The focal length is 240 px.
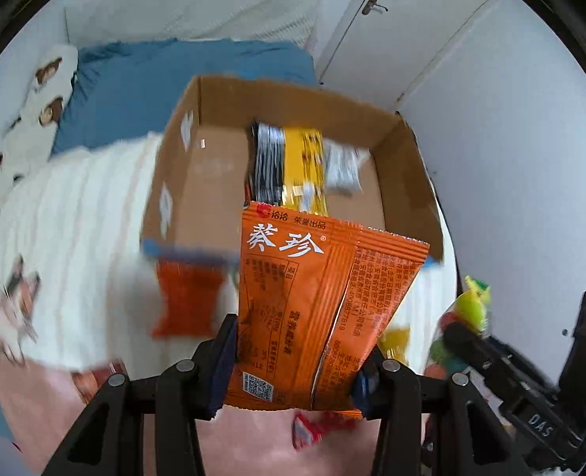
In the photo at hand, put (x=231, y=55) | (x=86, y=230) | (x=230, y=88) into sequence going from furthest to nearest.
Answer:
(x=231, y=55)
(x=230, y=88)
(x=86, y=230)

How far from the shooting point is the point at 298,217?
8.0 centimetres

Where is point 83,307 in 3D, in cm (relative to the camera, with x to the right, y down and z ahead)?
(-25.3, 7.9, 20.2)

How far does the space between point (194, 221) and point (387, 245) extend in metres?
0.29

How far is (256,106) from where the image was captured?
1.170 ft

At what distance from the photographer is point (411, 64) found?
126.2 centimetres

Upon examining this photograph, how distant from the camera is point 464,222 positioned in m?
1.40

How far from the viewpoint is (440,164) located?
1495 mm

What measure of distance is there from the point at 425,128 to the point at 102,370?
210.0 cm

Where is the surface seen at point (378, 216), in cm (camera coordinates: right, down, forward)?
(15.1, -4.0, 40.8)

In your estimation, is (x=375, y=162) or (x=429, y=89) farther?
(x=429, y=89)

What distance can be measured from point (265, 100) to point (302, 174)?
14.3cm

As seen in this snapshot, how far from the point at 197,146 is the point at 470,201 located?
1.66 m

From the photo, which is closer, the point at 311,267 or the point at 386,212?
the point at 311,267

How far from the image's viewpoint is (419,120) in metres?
1.57

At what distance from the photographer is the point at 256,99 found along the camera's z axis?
348mm

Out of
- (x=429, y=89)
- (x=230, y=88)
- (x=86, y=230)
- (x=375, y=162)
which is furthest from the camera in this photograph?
(x=429, y=89)

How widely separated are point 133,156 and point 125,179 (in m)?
0.04

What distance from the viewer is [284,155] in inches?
14.45

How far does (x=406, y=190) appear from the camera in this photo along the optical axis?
0.38 meters

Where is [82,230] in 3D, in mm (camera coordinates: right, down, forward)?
(-276, -16, 231)

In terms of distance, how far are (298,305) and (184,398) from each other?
50mm

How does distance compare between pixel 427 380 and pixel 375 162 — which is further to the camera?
pixel 375 162
